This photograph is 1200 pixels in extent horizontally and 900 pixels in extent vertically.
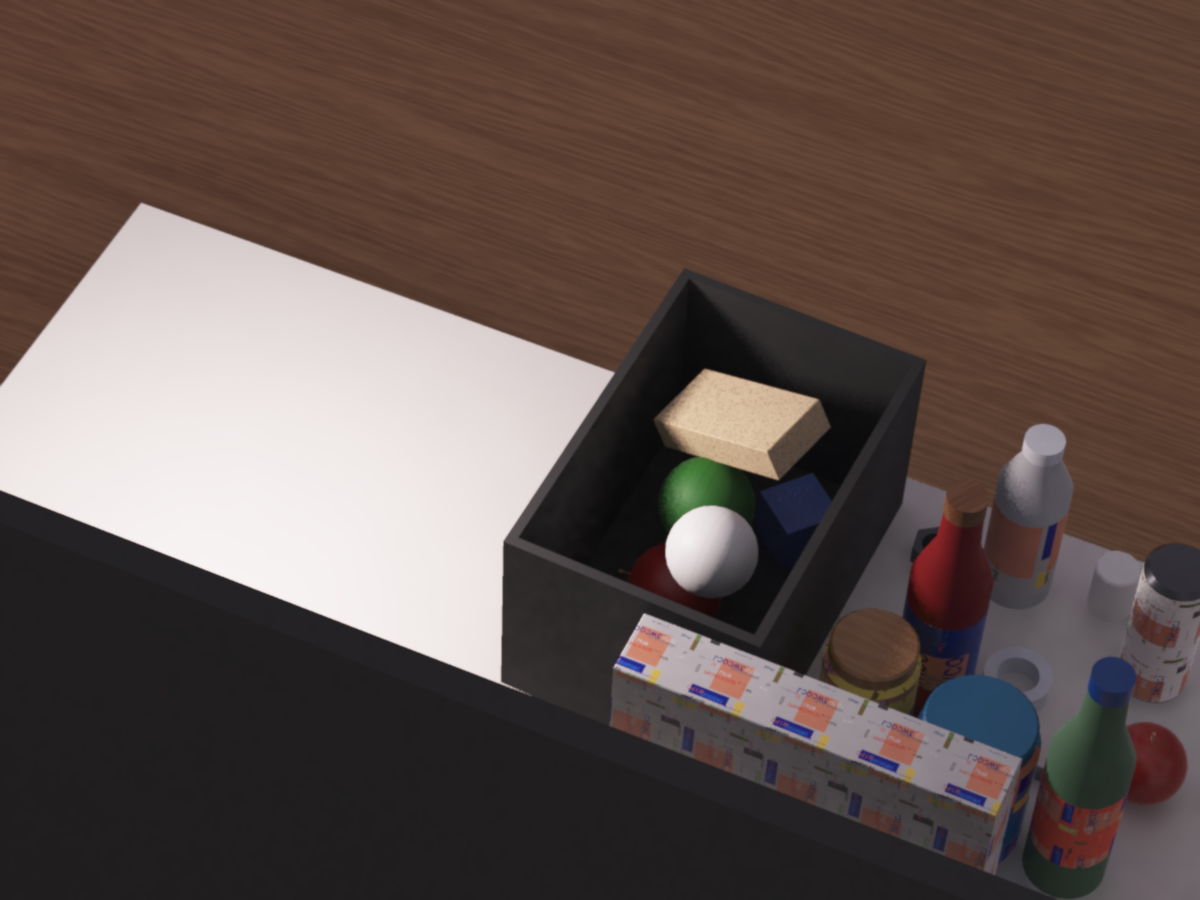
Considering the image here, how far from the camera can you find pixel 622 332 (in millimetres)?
3898

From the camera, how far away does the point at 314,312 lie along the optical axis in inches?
103.28

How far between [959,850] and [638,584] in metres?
0.349

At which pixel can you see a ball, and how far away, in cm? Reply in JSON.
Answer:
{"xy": [712, 552], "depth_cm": 228.6}

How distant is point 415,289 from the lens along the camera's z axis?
393.2cm

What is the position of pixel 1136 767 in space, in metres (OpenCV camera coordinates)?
(0.386, 0.228, 2.301)

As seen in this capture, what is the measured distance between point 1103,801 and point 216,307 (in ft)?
2.840

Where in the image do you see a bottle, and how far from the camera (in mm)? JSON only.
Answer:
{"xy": [1083, 788], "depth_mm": 2180}

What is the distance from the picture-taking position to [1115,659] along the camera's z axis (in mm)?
2136

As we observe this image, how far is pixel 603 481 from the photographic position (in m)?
2.418

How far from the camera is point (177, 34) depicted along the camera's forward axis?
13.815 ft

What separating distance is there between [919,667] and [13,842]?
0.658m

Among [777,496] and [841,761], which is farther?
[777,496]

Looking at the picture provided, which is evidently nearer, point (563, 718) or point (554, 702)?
point (563, 718)

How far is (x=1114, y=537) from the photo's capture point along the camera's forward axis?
3.718 meters

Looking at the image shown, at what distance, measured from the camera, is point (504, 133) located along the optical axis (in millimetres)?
4112

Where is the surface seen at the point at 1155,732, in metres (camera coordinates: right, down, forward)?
(0.402, 0.204, 2.314)

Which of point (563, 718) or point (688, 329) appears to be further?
point (688, 329)

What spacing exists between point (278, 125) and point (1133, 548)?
1.227 m
